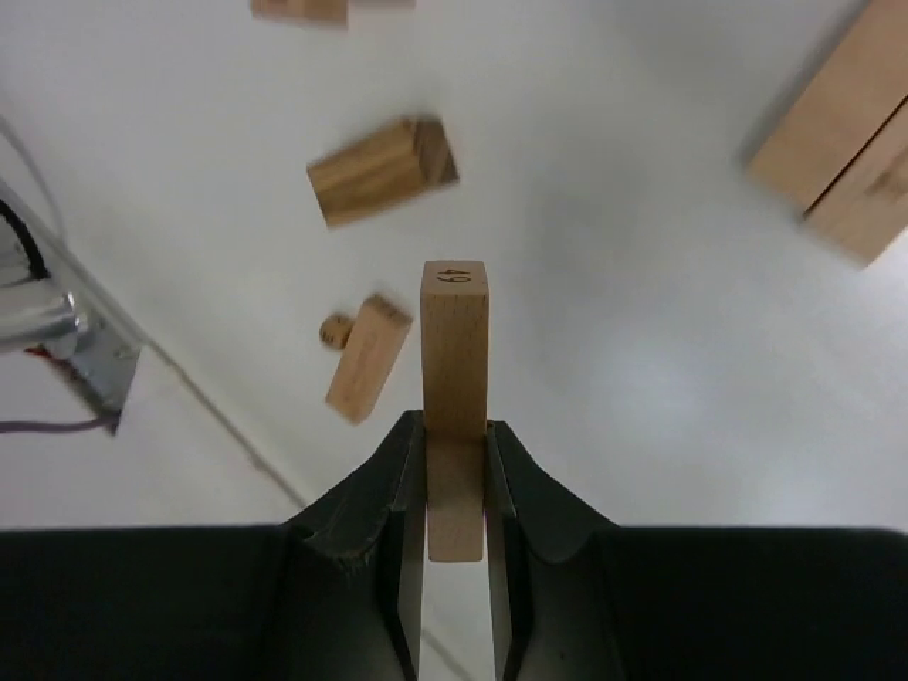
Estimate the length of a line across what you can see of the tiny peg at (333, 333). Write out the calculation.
Actual size ≈ 2.0 cm
Edges: (328, 347), (343, 313)
Apparent size = √((343 - 328)² + (347 - 313)²) = 37 px
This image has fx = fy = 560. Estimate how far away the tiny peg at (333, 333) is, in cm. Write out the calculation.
Distance = focal length × actual size / apparent size = 560 × 2.0 / 37 = 30.3 cm
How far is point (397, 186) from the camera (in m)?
0.235
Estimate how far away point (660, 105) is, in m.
0.204
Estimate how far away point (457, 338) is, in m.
0.115
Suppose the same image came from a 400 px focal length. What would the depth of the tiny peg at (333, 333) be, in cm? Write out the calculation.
Distance = focal length × actual size / apparent size = 400 × 2.0 / 37 = 21.6 cm
